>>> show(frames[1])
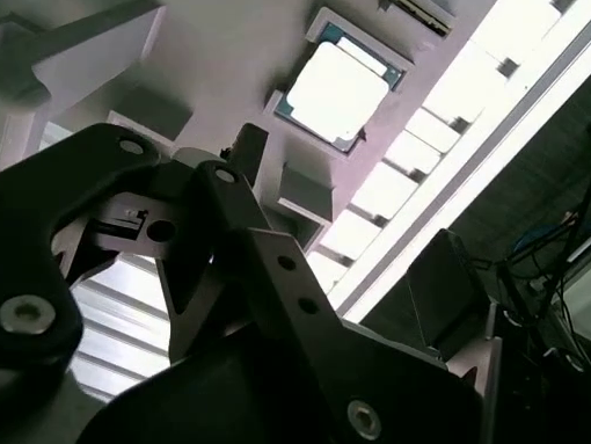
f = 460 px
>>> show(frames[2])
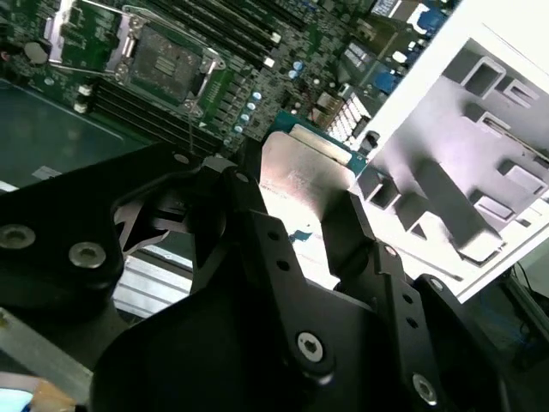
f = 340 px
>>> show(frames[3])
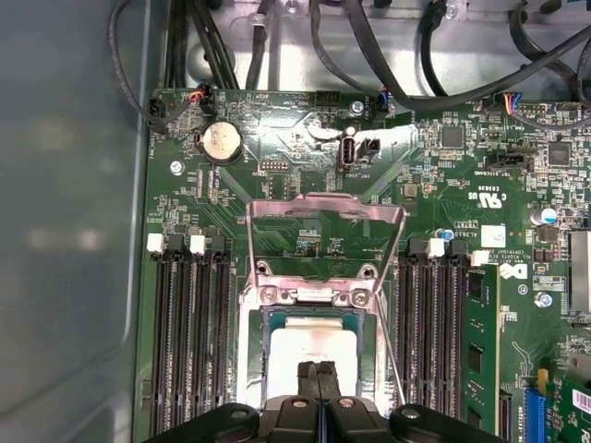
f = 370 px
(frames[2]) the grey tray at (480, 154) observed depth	391 millimeters
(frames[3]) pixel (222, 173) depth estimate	194 millimeters
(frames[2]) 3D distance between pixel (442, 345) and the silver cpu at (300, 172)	84 millimeters
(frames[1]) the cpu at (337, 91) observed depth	238 millimeters
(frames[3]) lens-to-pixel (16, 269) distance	108 millimeters
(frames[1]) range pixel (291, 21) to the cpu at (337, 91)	42 millimeters
